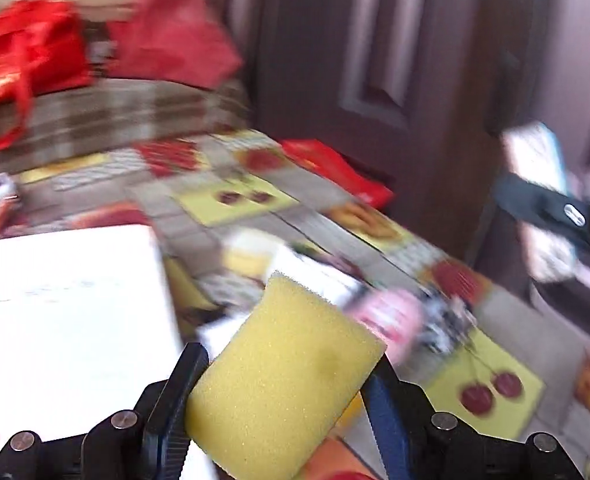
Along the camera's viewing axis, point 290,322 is 10 centimeters out.
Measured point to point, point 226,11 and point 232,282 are 86 centimeters apart.
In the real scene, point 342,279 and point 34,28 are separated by 75 centimeters, point to point.
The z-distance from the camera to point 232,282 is 37 centimeters.
